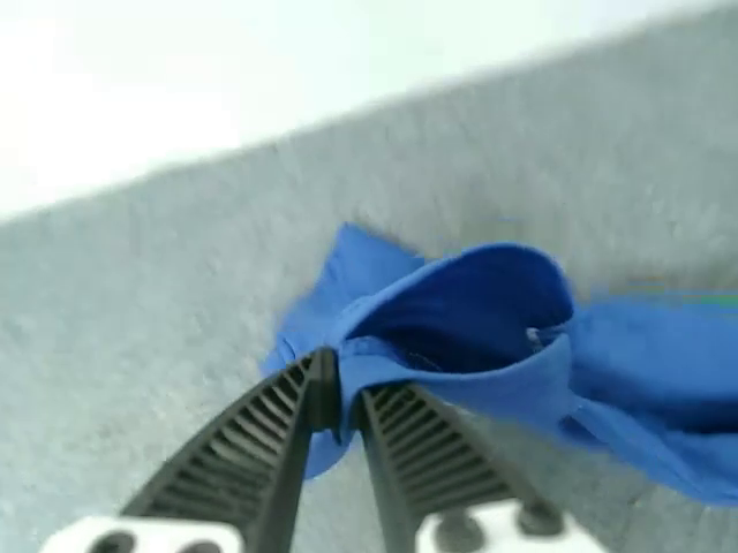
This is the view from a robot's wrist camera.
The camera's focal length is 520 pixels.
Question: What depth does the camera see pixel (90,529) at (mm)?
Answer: 72

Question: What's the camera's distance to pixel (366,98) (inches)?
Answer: 16.2

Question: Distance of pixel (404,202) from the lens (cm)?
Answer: 39.7

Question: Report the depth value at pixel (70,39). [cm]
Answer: 30.9

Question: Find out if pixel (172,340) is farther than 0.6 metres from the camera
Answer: No

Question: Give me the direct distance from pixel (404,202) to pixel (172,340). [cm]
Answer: 20.2

